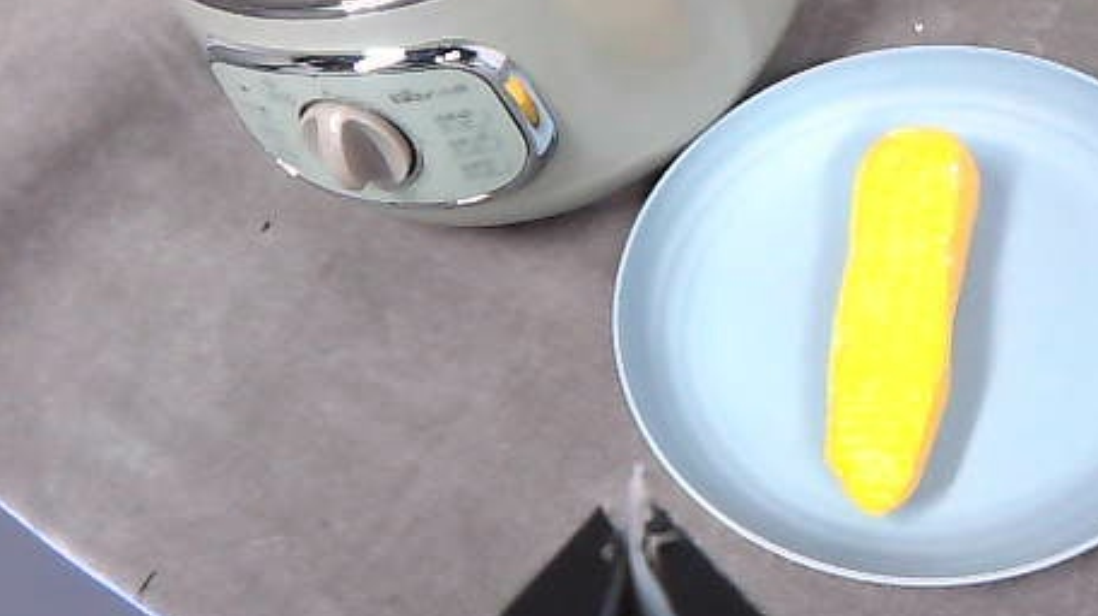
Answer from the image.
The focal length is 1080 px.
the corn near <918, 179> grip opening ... 4 cm
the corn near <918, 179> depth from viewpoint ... 35 cm
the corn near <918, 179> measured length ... 13 cm
